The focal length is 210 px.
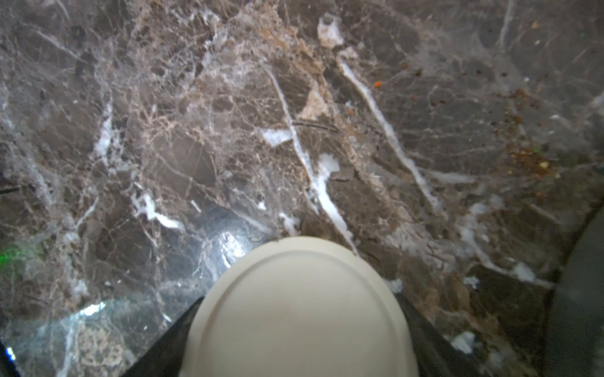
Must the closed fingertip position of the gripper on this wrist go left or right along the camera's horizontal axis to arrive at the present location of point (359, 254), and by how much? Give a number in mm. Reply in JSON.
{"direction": "right", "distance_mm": 27}

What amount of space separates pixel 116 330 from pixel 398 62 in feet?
0.625

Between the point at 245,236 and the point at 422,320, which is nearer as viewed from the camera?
the point at 422,320

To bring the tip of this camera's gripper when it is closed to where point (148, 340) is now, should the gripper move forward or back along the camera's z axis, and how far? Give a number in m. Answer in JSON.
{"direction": "back", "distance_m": 0.027}

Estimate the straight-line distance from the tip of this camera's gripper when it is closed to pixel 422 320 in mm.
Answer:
49

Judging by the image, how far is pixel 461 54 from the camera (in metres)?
0.101

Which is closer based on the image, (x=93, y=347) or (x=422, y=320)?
(x=422, y=320)

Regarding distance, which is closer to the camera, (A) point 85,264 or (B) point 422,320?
(B) point 422,320

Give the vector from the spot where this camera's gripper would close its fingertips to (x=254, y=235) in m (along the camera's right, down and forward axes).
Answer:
(-0.024, -0.029, 0.009)

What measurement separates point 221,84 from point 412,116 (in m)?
0.097

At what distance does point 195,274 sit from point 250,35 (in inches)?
4.64

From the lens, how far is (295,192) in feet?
0.341

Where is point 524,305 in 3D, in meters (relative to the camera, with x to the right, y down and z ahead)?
(0.100, 0.049, 0.094)

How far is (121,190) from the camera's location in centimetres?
11.2

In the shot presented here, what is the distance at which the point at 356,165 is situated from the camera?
0.102 m

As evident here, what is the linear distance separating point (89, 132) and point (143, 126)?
3.1 cm

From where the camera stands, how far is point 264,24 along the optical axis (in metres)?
0.109

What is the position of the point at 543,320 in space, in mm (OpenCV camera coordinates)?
(107, 55, 93)

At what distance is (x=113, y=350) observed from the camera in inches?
4.26

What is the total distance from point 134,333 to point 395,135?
161mm

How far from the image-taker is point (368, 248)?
10.0 cm

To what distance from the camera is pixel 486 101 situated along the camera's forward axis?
0.099 meters

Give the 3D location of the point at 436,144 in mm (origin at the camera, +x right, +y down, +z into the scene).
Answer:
(64, -19, 100)

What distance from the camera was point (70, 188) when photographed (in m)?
0.114

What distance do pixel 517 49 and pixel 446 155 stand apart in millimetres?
58
